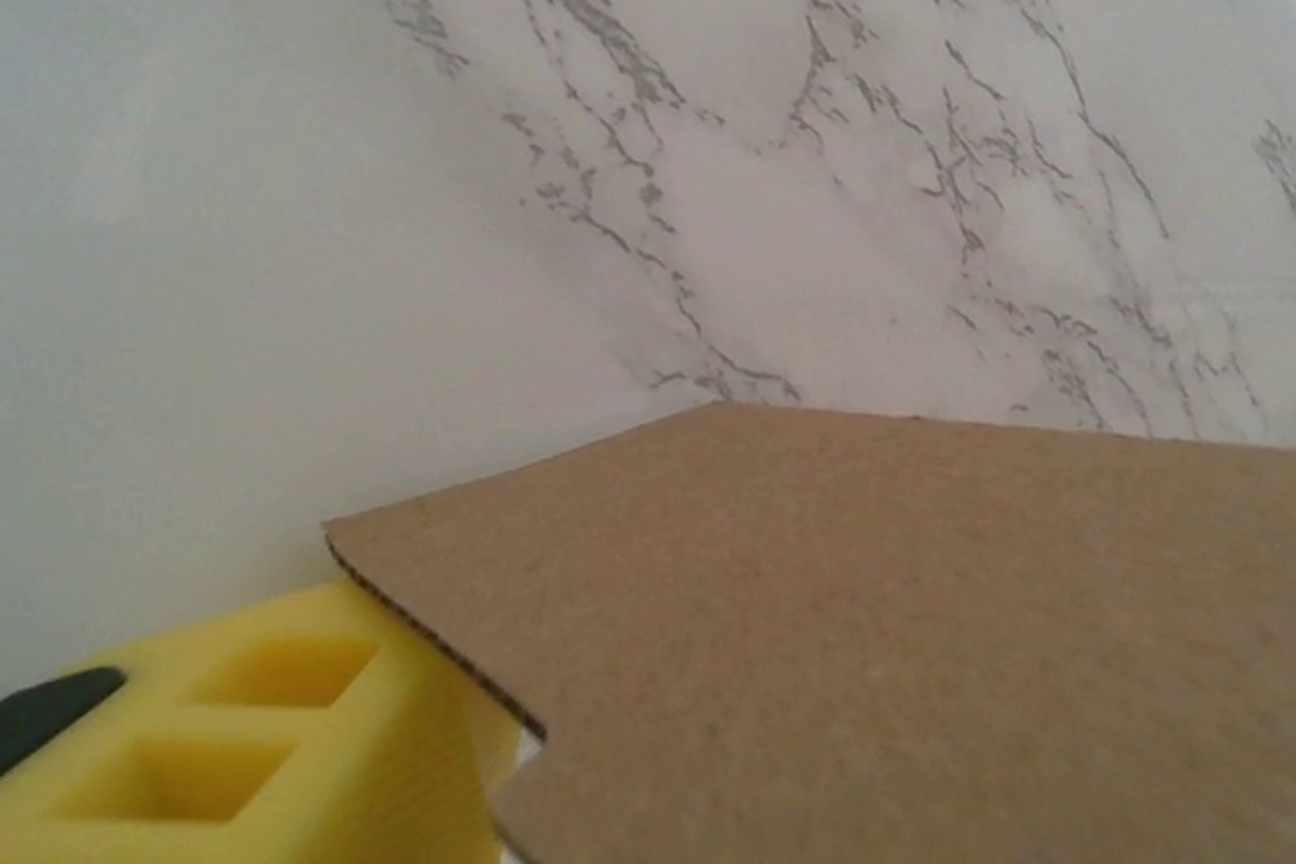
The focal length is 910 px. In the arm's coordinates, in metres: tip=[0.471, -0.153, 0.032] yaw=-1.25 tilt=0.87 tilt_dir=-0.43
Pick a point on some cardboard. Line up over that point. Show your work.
Cardboard: pixel (796, 634)
Where the gripper would land: (648, 558)
Error right in the image ≈ -0.021 m (measured parallel to the ground, though from here the point appears right of the landing spot)
Error up in the image ≈ 0.006 m (measured parallel to the ground, though from here the point appears below the landing spot)
Image right, in the arm's axes = (cos(yaw), sin(yaw)) = (cos(-1.25), sin(-1.25)) = (0.315, -0.949)
Image up, in the arm's axes = (-sin(yaw), cos(yaw)) = (0.949, 0.315)
Move = error right × image right + error up × image up = -0.021 × (0.315, -0.949) + 0.006 × (0.949, 0.315) = (-0.001, 0.022) m
Goal = tip + move = (0.471, -0.153) + (-0.001, 0.022) = (0.470, -0.131) m
Distance to move = √((-0.001)² + 0.022²) = 0.022 m
Lined up to begin with (within 0.02 m)? 0.022 ≥ 0.02, so no
